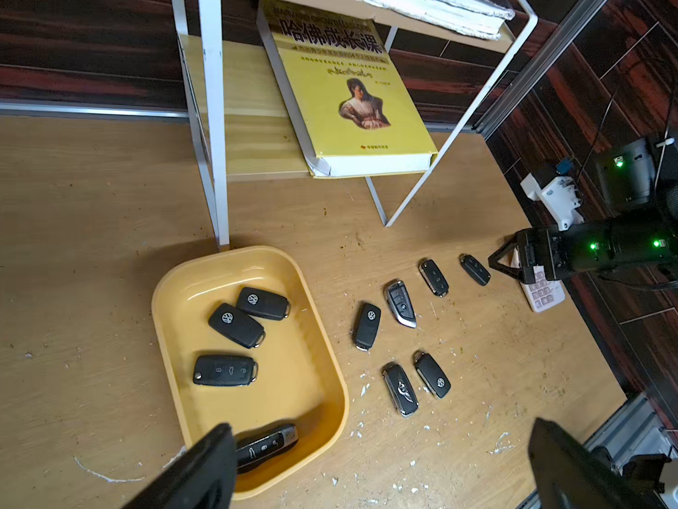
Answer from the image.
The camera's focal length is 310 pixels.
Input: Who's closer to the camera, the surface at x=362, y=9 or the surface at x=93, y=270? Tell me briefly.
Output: Looks like the surface at x=362, y=9.
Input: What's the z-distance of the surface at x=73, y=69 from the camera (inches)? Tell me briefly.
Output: 18.8 inches or so.
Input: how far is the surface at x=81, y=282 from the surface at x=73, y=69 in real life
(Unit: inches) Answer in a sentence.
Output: The distance is about 11.1 inches.
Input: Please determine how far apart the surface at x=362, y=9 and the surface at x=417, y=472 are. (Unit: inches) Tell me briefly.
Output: Estimated: 19.6 inches.
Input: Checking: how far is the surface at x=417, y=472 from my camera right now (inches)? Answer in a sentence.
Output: It's roughly 16.2 inches from the lens.
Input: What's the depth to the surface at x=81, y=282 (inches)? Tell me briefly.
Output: Estimated at 16.0 inches.
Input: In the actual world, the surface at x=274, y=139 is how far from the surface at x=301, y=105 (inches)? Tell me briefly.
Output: roughly 1.9 inches
